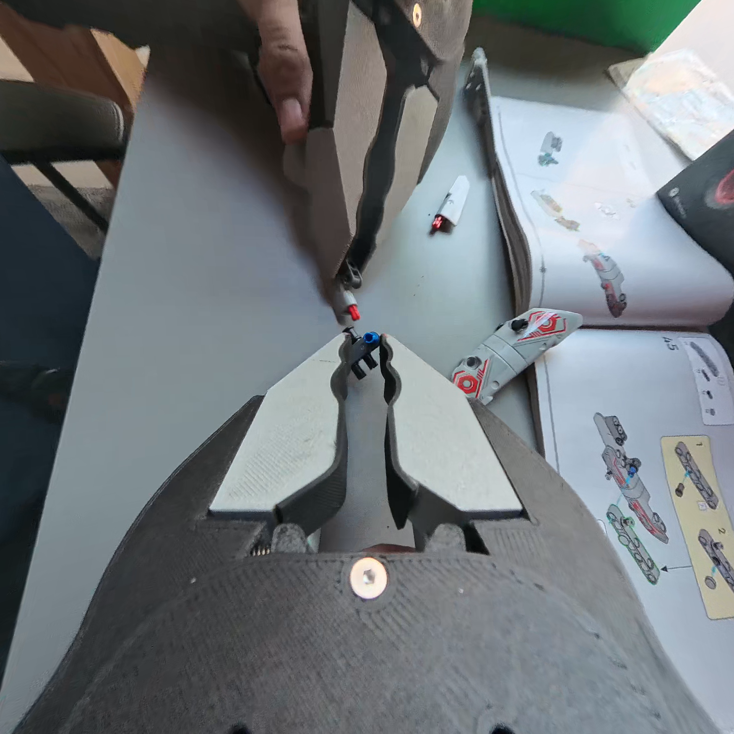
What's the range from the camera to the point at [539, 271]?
Its depth is about 6.8 inches.
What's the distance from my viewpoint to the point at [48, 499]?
Depth: 5.3 inches.
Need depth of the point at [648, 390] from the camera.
Its depth is about 6.9 inches.
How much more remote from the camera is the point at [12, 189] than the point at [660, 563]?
The point at [12, 189] is farther by 1.6 inches.
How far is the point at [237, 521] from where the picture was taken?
I'd say 2.5 inches.
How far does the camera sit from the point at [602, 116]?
9.9 inches.
